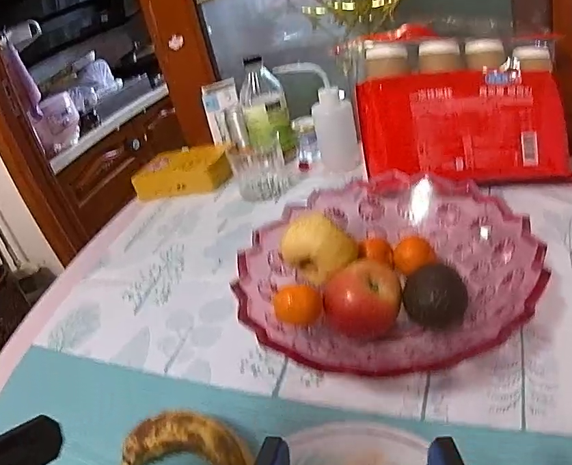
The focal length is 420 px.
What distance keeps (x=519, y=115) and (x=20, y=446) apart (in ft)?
1.918

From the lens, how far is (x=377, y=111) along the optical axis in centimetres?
51.7

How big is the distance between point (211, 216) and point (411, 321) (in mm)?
384

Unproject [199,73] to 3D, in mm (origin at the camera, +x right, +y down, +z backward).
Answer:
(-180, -327, -796)

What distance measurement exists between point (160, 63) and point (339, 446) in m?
0.805

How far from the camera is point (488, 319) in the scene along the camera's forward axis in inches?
12.00

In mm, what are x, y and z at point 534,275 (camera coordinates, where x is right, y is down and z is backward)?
(199, 27, -294)

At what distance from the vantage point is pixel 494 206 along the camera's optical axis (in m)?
0.386

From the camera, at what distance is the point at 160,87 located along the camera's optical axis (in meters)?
1.874

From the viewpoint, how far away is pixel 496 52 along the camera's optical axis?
0.480 m

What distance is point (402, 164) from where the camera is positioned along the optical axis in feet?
1.720

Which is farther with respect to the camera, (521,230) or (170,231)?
(170,231)

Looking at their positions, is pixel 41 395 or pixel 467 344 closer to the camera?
pixel 467 344

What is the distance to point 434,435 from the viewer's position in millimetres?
271

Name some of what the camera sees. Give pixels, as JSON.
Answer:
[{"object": "pink glass bowl", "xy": [520, 293]}]

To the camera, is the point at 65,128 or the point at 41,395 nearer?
the point at 41,395

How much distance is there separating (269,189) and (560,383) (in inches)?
18.71

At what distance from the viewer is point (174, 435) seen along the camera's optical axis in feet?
0.994
